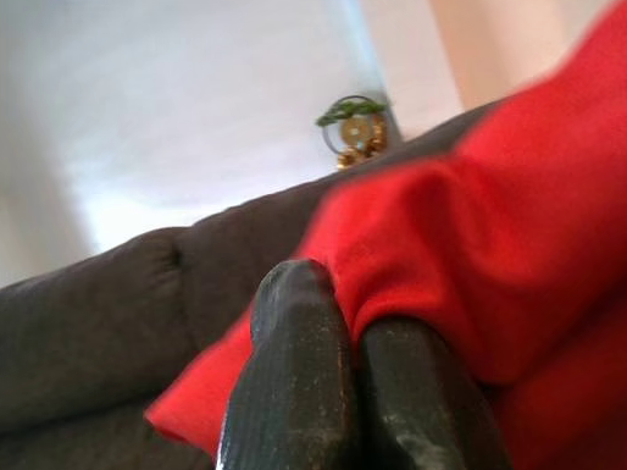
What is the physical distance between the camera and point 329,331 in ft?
0.209

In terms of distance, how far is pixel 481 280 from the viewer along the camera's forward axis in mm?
76

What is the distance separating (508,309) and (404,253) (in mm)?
18

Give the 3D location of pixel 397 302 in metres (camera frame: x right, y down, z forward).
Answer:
(0.011, 0.009, 0.068)

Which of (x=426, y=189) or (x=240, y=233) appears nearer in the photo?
(x=426, y=189)

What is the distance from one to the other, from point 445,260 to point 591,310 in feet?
0.081

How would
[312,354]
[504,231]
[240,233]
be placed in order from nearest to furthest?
1. [312,354]
2. [504,231]
3. [240,233]

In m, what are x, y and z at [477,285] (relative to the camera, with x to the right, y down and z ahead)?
(0.025, 0.008, 0.076)

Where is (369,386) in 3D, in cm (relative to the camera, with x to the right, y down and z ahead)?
(0.7, 1.9, 6.1)

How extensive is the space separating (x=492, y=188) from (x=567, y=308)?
25 mm

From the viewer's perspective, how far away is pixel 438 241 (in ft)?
0.257

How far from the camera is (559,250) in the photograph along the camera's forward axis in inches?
3.03

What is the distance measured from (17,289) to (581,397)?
0.834 m

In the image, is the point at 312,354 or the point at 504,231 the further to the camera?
the point at 504,231

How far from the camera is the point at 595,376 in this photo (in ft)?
0.256

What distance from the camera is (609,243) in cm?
7.6

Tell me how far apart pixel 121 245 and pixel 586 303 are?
720 mm

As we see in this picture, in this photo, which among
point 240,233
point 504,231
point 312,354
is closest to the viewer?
point 312,354

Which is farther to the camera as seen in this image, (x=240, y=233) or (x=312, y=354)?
(x=240, y=233)

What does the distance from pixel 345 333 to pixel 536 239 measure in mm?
36

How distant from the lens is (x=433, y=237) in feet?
0.258

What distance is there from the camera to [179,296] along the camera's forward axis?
0.652 metres

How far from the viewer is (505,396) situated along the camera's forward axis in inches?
3.03
